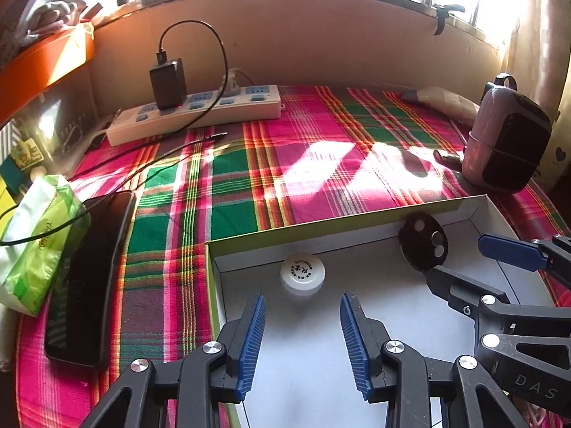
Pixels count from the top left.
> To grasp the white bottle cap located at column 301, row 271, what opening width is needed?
1.0 inches.
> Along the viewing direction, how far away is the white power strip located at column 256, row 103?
11.1 inches.
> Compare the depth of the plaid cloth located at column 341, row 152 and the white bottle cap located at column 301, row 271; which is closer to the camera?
The white bottle cap.
